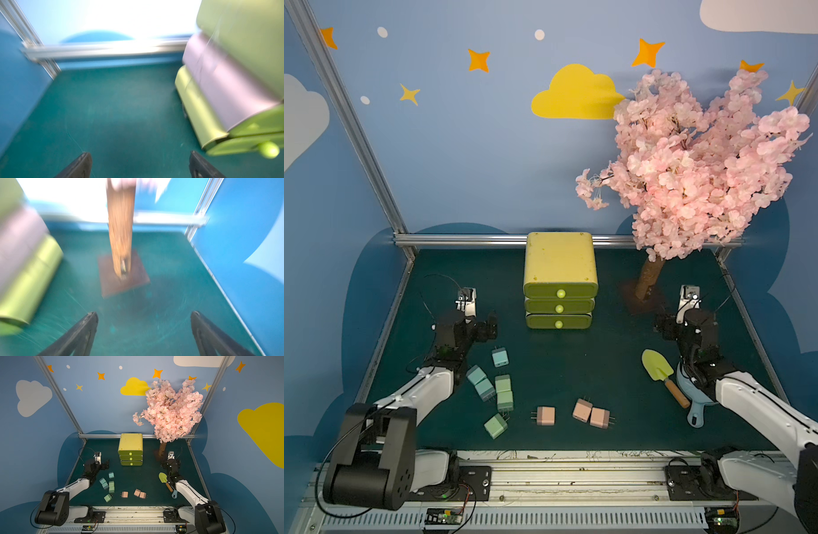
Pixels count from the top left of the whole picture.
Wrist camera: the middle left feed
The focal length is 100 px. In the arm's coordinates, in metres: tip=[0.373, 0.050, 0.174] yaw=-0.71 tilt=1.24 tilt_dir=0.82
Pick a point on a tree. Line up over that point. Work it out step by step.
Tree: at (121, 229)
Where the gripper would land: (133, 347)
Gap right in the image ≈ -0.042 m
Gap up in the image ≈ 0.155 m
Image right, in the arm's axes = (cos(yaw), sin(yaw)) = (cos(-0.71), sin(-0.71)) = (0.758, -0.652)
Image up, in the arm's axes = (-sin(yaw), cos(yaw)) = (0.652, 0.758)
Move = gap right × image right + gap up × image up = -0.042 × (0.758, -0.652) + 0.155 × (0.652, 0.758) = (0.069, 0.145) m
New position = tip + move = (0.373, 0.050) + (0.069, 0.145) = (0.442, 0.195) m
Length of the move = √(0.069² + 0.145²) = 0.161 m
Lined up before the move (within 0.02 m)? 0.161 ≥ 0.02, so no
